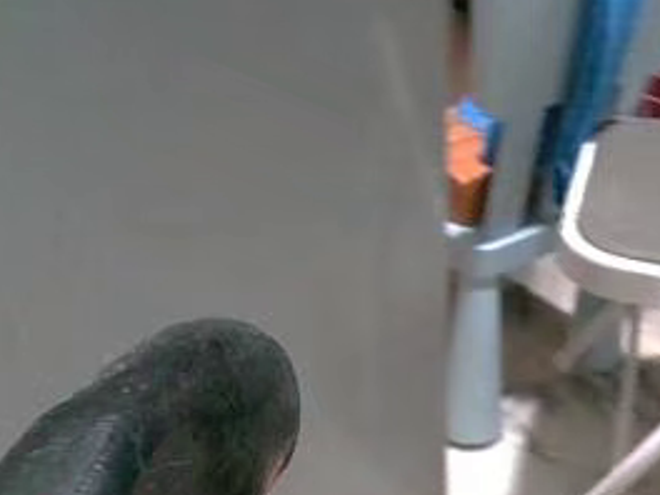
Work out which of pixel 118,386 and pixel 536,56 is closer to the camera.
pixel 118,386
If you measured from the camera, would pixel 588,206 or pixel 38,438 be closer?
pixel 38,438
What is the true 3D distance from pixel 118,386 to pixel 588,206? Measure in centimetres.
approx. 90.6 cm
